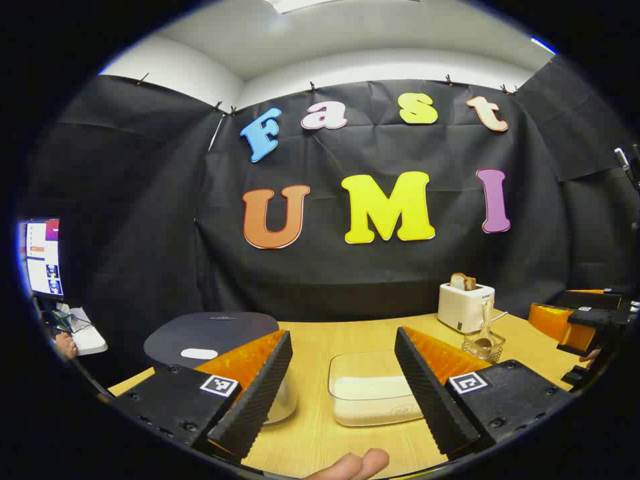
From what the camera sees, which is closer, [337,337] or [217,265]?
[337,337]

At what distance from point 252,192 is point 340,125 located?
51.9 cm

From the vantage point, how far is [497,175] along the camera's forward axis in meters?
0.571

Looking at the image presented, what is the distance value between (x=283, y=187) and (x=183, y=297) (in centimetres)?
73.4

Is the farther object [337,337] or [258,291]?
[258,291]

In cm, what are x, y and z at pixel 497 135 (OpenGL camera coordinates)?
(73.0, 51.7, -54.9)

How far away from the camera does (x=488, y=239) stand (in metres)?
0.609

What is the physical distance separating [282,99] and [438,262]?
1203 millimetres

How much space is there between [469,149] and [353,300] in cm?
84.3

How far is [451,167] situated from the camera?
660mm

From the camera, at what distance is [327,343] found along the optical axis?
0.582 meters

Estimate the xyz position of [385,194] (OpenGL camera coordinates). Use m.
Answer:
(0.237, 0.193, -0.739)

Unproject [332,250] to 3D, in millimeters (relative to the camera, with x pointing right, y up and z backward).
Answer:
(45, -44, -785)

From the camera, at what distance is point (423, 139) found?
0.691 meters

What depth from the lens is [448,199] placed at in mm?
666

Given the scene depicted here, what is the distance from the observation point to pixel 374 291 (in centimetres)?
74.3

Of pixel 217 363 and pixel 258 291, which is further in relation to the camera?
pixel 258 291

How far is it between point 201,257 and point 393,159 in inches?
38.49

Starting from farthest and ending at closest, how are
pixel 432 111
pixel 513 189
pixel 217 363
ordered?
pixel 432 111, pixel 513 189, pixel 217 363

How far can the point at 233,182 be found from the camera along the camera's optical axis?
0.932 metres

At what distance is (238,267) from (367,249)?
54.8 centimetres

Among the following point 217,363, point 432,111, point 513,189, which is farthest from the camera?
point 432,111

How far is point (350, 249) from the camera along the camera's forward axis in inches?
30.30
